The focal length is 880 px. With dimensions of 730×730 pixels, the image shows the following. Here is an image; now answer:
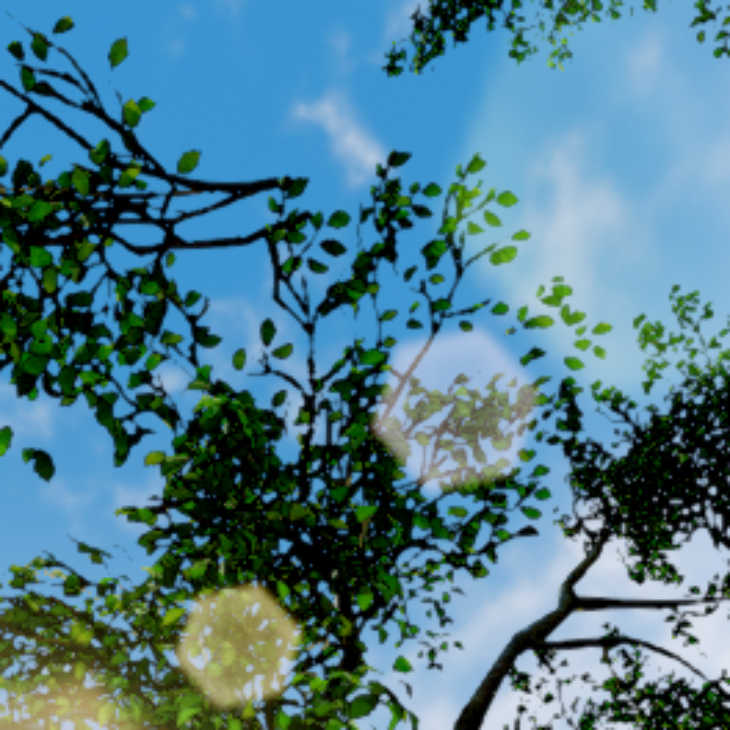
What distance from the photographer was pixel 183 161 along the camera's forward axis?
4.04m

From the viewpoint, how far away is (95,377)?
3865 mm

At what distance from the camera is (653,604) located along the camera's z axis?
9.17m

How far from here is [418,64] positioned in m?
27.5

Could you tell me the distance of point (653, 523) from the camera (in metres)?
10.7
